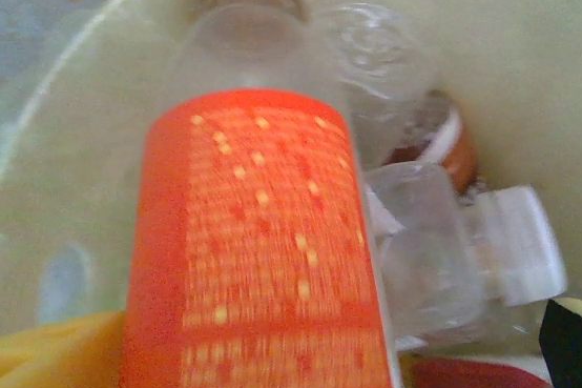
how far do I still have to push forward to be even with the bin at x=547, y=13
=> ~11.7 cm.
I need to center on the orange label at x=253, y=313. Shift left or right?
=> Left.
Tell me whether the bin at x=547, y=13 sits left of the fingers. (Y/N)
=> N.
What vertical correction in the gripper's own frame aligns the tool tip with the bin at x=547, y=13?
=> 5.5 cm up.
